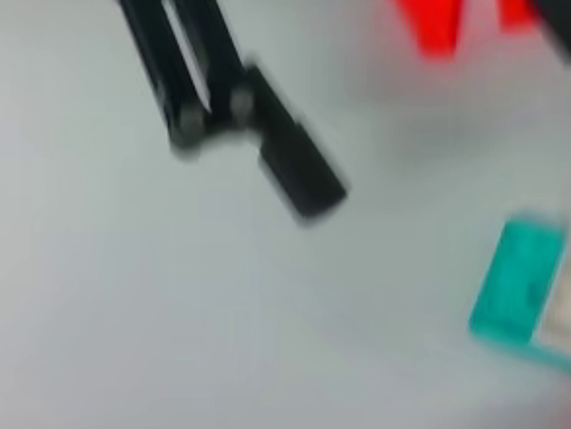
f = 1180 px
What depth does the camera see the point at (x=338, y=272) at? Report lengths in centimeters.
30.8

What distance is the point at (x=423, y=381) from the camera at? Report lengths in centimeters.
29.1

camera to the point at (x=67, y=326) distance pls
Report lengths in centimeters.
31.9

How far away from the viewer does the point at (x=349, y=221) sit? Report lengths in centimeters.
31.3

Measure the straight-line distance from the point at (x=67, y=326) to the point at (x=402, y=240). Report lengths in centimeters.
9.2

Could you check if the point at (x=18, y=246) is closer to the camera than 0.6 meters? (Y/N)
Y.

